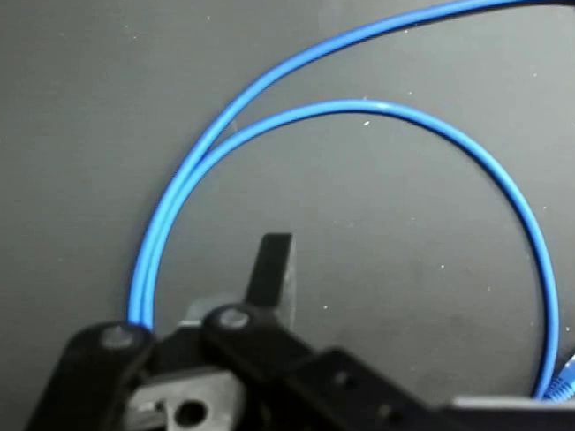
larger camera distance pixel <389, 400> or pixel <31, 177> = Pixel <31, 177>
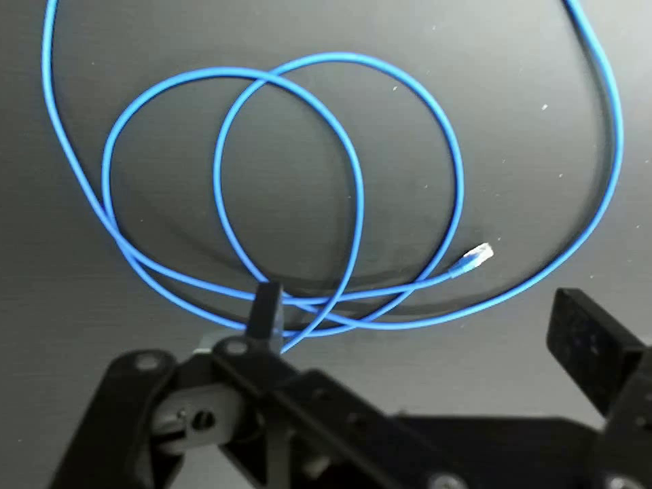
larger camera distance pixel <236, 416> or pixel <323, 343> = Pixel <323, 343>
